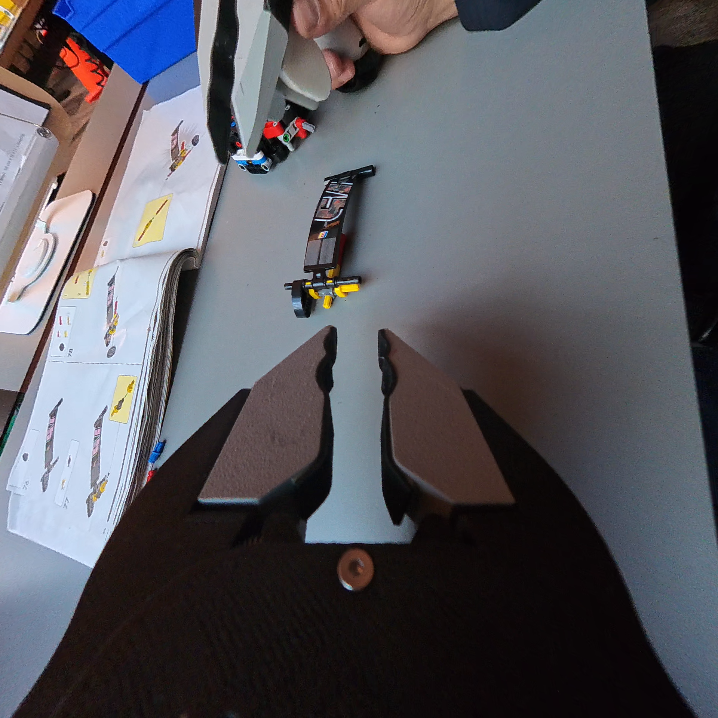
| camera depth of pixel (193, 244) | 0.290 m. |
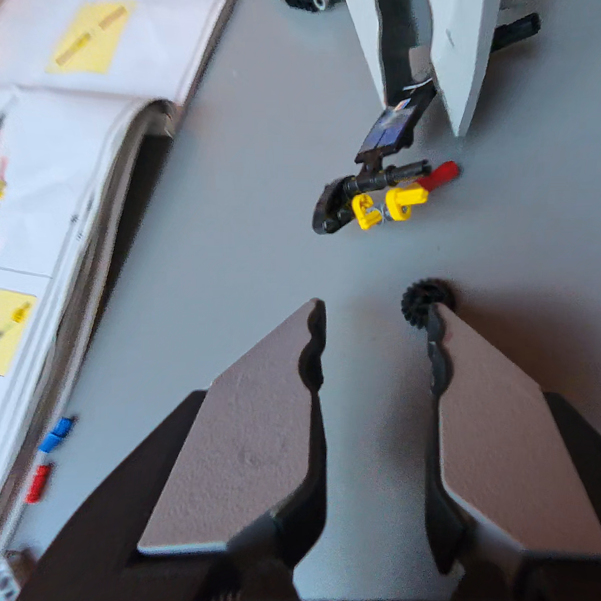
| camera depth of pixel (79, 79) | 0.306 m. |
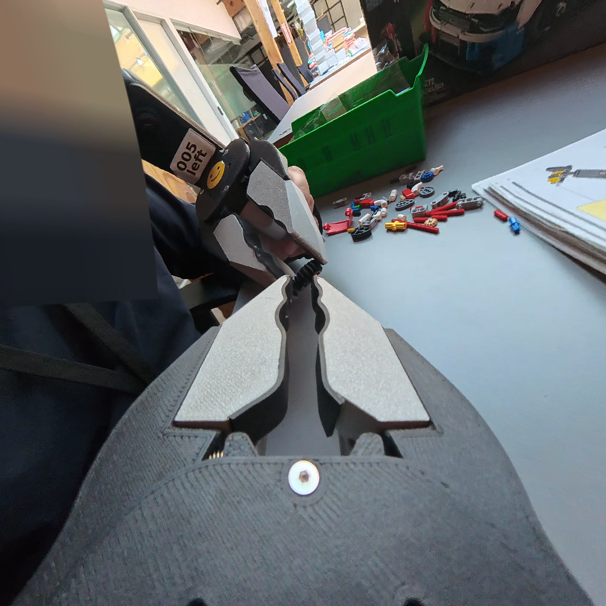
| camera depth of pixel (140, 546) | 0.041 m. |
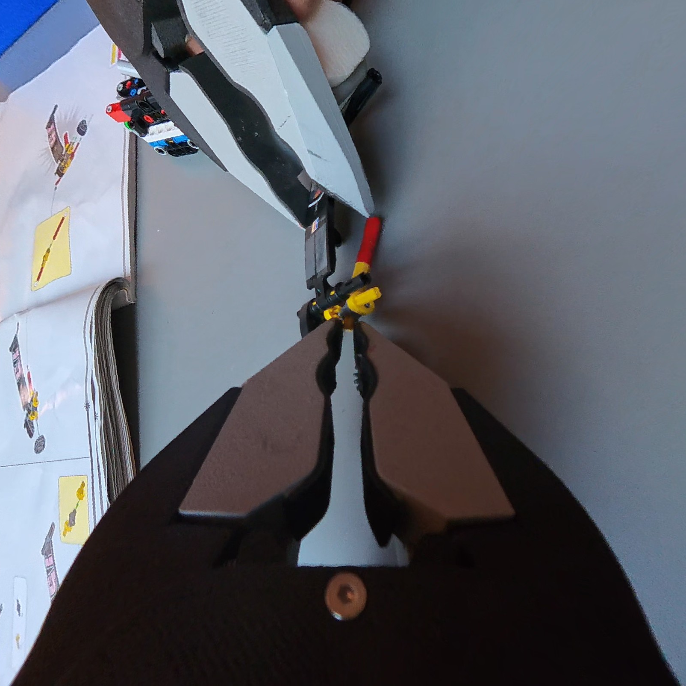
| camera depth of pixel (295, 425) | 0.083 m. |
